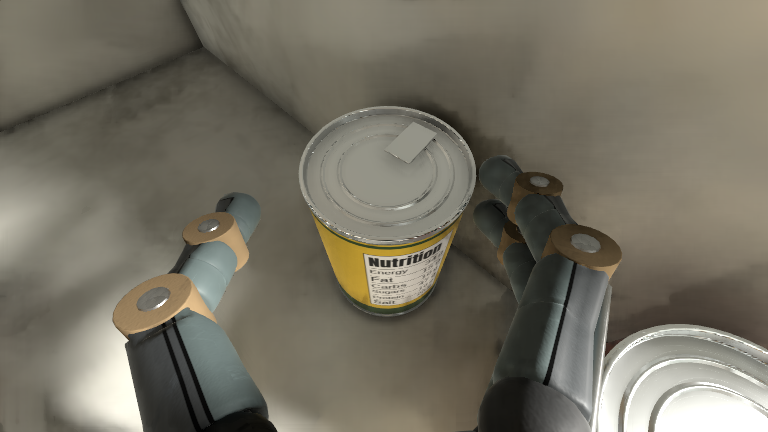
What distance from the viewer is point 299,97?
0.889 ft

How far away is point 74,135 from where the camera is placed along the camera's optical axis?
0.986 ft

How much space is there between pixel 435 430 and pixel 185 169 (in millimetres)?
286

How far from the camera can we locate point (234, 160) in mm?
281

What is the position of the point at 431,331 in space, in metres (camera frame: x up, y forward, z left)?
(-0.076, 0.199, -0.031)

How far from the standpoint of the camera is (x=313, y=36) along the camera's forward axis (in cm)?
19.7

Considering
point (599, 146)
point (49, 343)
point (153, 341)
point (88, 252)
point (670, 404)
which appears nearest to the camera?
point (153, 341)

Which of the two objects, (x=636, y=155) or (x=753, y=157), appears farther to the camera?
(x=636, y=155)

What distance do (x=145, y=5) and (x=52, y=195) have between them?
0.720 feet

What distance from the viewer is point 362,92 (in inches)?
7.72

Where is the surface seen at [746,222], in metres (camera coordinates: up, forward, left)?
(-0.002, 0.092, -0.111)

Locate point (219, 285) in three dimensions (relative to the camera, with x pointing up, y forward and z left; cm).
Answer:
(-2.0, 8.5, 4.6)

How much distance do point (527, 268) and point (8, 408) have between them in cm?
29.4

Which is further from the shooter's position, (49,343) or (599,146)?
(49,343)

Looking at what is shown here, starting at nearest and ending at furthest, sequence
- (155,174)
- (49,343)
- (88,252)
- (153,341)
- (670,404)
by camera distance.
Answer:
(153,341), (670,404), (49,343), (88,252), (155,174)

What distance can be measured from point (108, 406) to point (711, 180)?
0.988 feet

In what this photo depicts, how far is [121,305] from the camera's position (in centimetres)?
7.1

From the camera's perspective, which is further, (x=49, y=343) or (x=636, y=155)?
(x=49, y=343)

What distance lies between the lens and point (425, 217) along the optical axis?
121 millimetres

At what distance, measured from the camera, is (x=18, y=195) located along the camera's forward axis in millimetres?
261

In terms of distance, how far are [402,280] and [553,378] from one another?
104mm

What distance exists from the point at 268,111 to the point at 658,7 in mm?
312

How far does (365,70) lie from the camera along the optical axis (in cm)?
18.0
